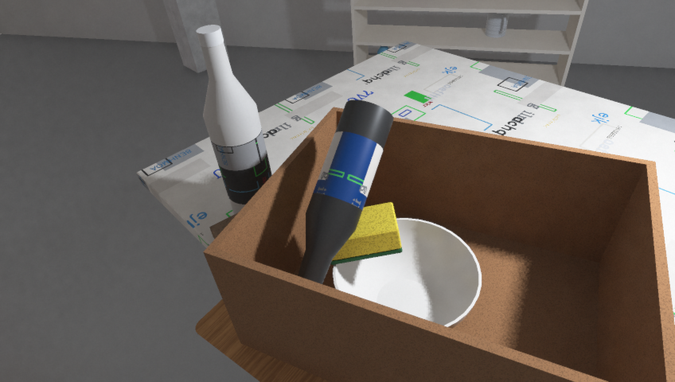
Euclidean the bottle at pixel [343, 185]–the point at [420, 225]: 0.163 m
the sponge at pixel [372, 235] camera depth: 0.506 m
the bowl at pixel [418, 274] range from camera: 0.588 m
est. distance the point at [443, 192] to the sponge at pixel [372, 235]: 0.176 m
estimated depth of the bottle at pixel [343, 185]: 0.470 m
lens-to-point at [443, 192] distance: 0.630 m
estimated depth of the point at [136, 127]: 2.352 m
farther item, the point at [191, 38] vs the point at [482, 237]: the point at [191, 38]
